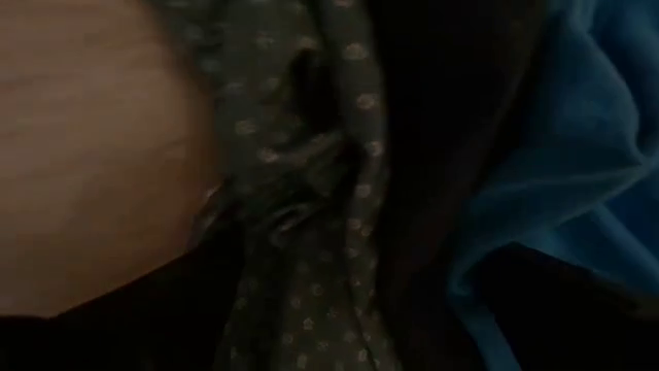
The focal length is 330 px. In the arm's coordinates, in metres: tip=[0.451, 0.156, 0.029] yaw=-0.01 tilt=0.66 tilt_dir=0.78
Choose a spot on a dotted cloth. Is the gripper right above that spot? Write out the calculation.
Dotted cloth: at (330, 206)
Where the gripper would land: (363, 247)
Error right in the image ≈ -0.014 m
Error up in the image ≈ 0.013 m
Image right, in the arm's axes = (cos(yaw), sin(yaw)) = (cos(-0.01), sin(-0.01)) = (1.000, -0.010)
Image up, in the arm's axes = (-sin(yaw), cos(yaw)) = (0.010, 1.000)
Move = error right × image right + error up × image up = -0.014 × (1.000, -0.010) + 0.013 × (0.010, 1.000) = (-0.014, 0.013) m
Goal = tip + move = (0.451, 0.156) + (-0.014, 0.013) = (0.437, 0.169) m
Distance to move = √((-0.014)² + 0.013²) = 0.019 m
Lined up (within 0.02 m)? 0.019 < 0.02, so yes
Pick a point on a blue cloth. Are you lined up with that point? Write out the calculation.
Blue cloth: at (587, 155)
Where the gripper would land: (363, 247)
Error right in the image ≈ 0.041 m
Error up in the image ≈ 0.025 m
Image right, in the arm's axes = (cos(yaw), sin(yaw)) = (cos(-0.01), sin(-0.01)) = (1.000, -0.010)
Image up, in the arm's axes = (-sin(yaw), cos(yaw)) = (0.010, 1.000)
Move = error right × image right + error up × image up = 0.041 × (1.000, -0.010) + 0.025 × (0.010, 1.000) = (0.041, 0.025) m
Goal = tip + move = (0.451, 0.156) + (0.041, 0.025) = (0.492, 0.181) m
Distance to move = √(0.041² + 0.025²) = 0.048 m
Lined up (within 0.02 m)? 0.048 ≥ 0.02, so no
